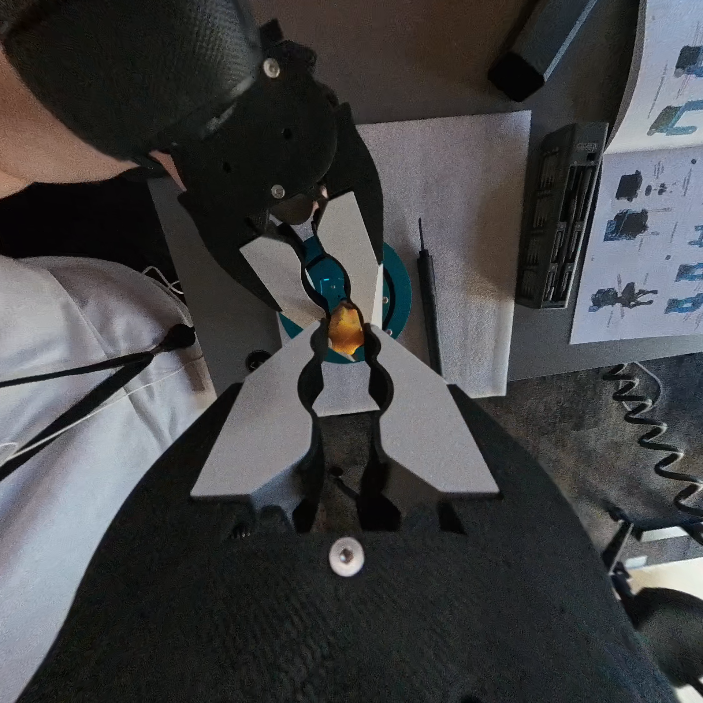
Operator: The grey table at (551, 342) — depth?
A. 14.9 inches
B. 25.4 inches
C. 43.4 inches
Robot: A
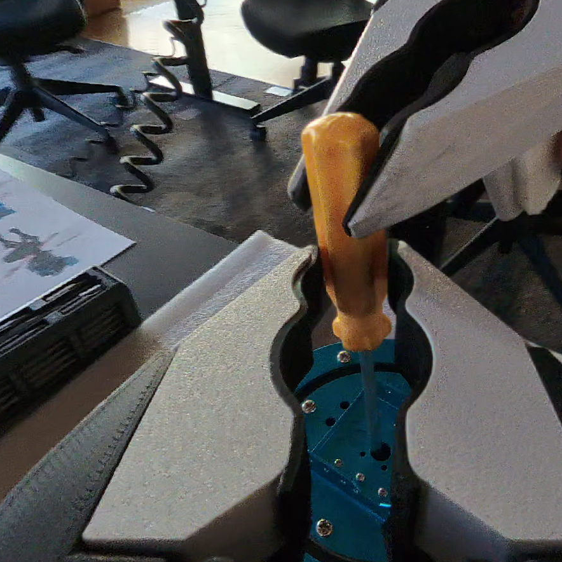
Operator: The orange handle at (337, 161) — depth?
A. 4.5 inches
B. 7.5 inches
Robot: A
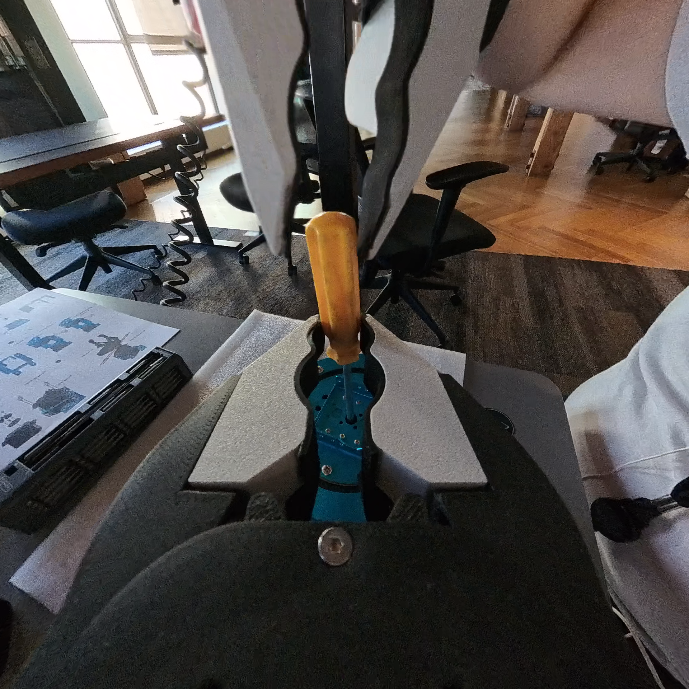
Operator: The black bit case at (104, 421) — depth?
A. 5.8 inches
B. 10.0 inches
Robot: B
